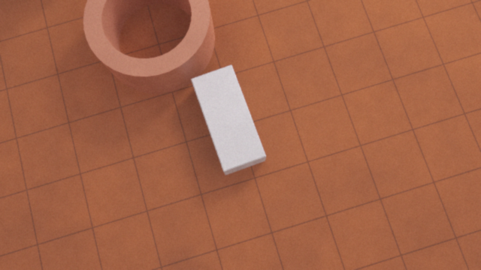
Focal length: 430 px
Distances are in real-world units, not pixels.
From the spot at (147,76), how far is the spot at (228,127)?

7.8 centimeters

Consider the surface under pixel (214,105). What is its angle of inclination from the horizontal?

0°

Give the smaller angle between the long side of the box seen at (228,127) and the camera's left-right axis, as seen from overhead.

70°

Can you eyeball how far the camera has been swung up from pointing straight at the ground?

12°

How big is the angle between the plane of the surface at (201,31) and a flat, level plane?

1°

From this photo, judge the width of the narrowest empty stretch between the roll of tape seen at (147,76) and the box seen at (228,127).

0.7 centimeters

